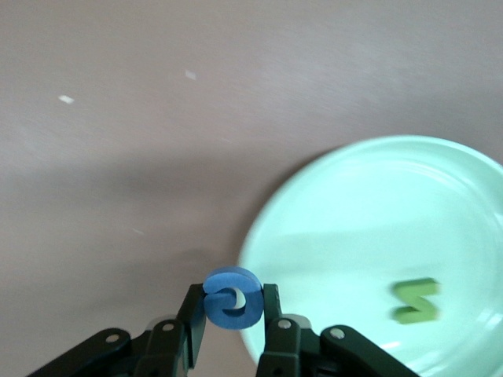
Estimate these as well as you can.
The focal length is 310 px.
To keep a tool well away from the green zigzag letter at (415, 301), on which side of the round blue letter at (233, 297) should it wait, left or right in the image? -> Left.
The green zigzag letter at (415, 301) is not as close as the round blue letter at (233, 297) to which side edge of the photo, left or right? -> Left.
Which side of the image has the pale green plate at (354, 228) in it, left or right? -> Right.
